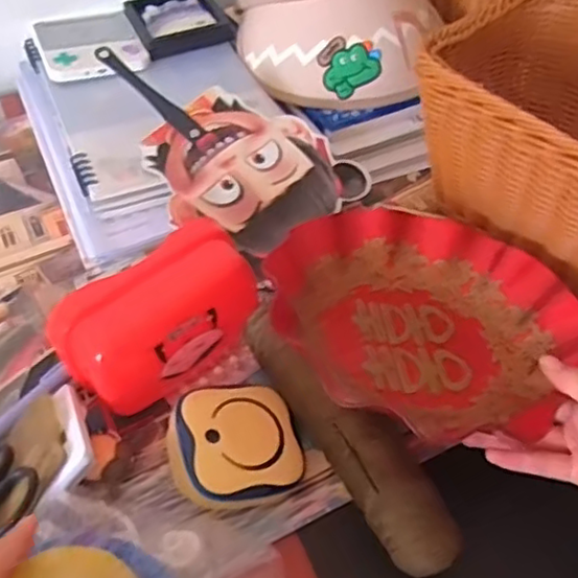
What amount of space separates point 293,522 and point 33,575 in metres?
0.151

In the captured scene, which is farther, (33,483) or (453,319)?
(453,319)

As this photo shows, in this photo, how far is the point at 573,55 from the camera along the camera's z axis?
22.51 inches

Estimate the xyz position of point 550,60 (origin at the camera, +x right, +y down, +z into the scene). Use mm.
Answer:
(225, -197, 583)

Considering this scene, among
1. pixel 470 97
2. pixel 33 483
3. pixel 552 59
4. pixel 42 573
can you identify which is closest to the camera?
pixel 42 573

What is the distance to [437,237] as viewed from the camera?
51.4 centimetres

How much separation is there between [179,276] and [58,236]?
0.627 feet

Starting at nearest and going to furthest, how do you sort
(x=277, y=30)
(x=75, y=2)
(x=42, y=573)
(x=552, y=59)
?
(x=42, y=573) < (x=552, y=59) < (x=277, y=30) < (x=75, y=2)

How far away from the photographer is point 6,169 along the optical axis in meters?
0.628

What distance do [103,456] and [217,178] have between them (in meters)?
0.243

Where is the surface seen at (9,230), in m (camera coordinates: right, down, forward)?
(-0.234, -0.049, 0.578)

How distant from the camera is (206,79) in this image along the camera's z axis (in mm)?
643

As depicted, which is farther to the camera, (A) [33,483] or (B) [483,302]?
(B) [483,302]

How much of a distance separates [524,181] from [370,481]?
0.228 metres

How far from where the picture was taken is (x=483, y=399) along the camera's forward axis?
41.7 cm

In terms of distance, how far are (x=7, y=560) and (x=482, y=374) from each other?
29.2 cm

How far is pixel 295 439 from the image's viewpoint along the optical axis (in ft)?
1.410

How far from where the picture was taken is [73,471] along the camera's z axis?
0.390 metres

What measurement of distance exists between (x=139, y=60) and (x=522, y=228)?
392 mm

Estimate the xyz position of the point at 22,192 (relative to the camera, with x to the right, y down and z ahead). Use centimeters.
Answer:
(-23.6, -8.5, 60.9)

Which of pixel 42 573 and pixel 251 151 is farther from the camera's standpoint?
pixel 251 151

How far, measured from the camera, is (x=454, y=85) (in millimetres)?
466

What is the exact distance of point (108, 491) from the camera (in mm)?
420
